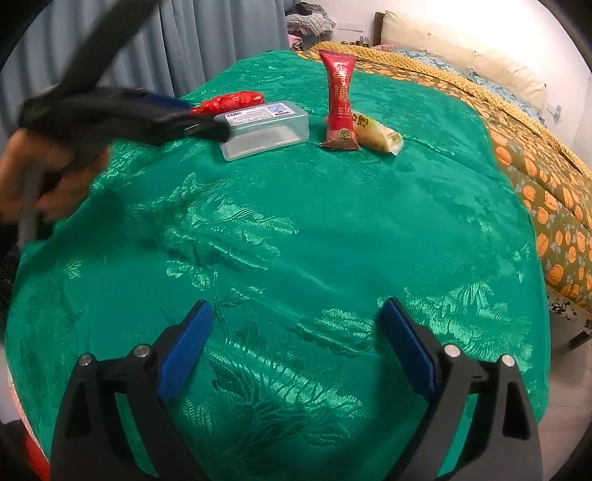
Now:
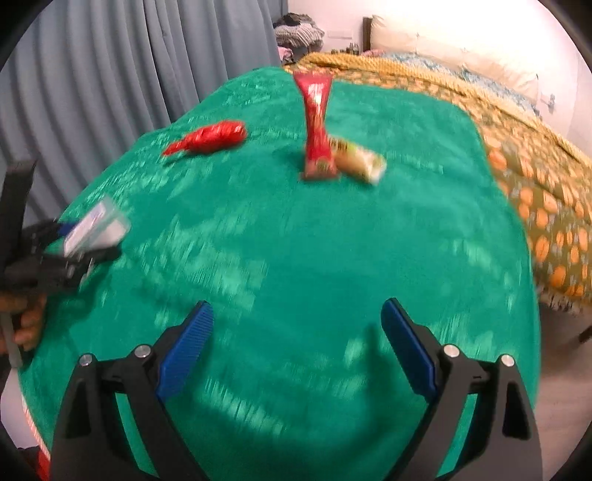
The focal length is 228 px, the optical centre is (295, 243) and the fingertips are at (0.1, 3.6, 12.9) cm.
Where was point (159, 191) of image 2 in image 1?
[173, 151]
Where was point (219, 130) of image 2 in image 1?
[238, 98]
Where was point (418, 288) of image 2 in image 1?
[434, 258]
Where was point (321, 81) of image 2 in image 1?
[346, 60]
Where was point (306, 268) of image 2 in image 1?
[330, 227]
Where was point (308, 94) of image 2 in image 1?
[334, 68]
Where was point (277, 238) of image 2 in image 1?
[299, 199]
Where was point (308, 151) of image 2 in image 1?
[331, 120]
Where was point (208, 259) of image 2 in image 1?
[227, 214]
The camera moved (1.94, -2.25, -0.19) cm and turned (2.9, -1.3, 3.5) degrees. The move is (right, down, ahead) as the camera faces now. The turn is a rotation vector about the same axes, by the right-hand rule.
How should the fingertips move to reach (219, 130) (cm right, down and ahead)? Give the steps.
Same point in image 1: (238, 98)
Lens distortion: too large to triangulate
Estimated depth ≈ 26.7 cm
Right of the camera ≈ -10.2 cm
Down from the camera ≈ -15.3 cm
Offset = (right, down, depth) - fingertips = (-10.2, -15.3, 26.7) - (0.1, 3.6, 12.9) = (-10.3, -18.9, 13.8) cm
Would the fingertips close on that exact spot? no
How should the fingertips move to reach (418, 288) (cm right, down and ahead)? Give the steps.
Same point in image 1: (434, 258)
Lens distortion: too large to triangulate
Estimated depth ≈ 13.4 cm
Right of the camera ≈ 8.2 cm
Down from the camera ≈ 3.0 cm
Offset = (right, down, depth) - fingertips = (8.2, 3.0, 13.4) - (0.1, 3.6, 12.9) = (8.1, -0.6, 0.5) cm
Would the fingertips close on that exact spot? no
